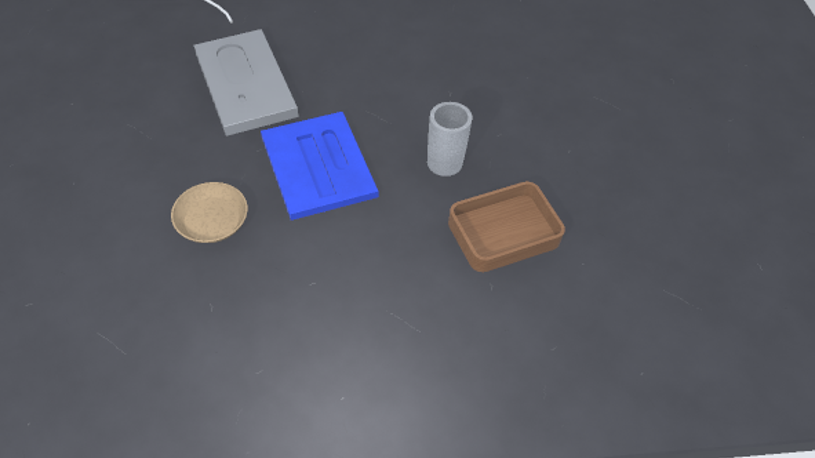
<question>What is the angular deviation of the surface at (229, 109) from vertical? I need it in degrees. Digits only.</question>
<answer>90</answer>
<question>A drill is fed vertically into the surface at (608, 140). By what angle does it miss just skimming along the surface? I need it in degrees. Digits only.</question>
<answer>90</answer>
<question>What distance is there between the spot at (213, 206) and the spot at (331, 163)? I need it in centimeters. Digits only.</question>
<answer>13</answer>
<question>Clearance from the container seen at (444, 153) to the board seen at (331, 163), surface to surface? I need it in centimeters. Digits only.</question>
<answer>6</answer>
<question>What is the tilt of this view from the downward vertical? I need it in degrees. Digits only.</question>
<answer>37</answer>
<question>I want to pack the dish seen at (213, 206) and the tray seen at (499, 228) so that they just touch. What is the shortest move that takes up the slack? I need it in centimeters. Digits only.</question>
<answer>19</answer>
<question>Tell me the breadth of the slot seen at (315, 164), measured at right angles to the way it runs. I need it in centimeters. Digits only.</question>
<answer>2</answer>
